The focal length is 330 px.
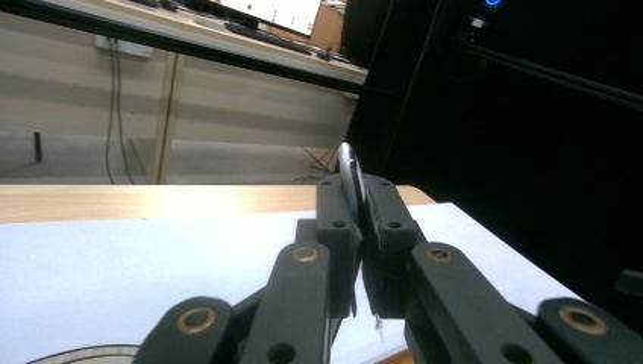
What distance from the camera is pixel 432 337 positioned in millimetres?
68

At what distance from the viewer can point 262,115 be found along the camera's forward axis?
1.579 m

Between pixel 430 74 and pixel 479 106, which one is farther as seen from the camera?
pixel 430 74

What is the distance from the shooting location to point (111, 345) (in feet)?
0.759

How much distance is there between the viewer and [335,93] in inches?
68.38

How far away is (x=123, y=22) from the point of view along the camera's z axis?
867 millimetres

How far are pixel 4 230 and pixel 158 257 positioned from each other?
127 mm

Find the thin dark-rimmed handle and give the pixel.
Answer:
(351, 173)

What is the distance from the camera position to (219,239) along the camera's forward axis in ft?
1.198

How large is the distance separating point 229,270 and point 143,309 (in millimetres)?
86

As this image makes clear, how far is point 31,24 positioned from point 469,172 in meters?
1.569

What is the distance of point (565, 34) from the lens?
108.3 cm

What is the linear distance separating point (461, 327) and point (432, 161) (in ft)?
5.038

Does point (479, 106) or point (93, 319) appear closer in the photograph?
point (93, 319)

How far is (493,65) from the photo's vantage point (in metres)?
1.280

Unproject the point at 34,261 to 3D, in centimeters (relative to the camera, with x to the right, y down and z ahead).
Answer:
(-23.6, 6.5, 26.8)

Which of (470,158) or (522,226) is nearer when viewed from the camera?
(522,226)

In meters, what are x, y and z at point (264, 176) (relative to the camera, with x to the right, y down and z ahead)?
(-0.315, -0.031, 1.813)
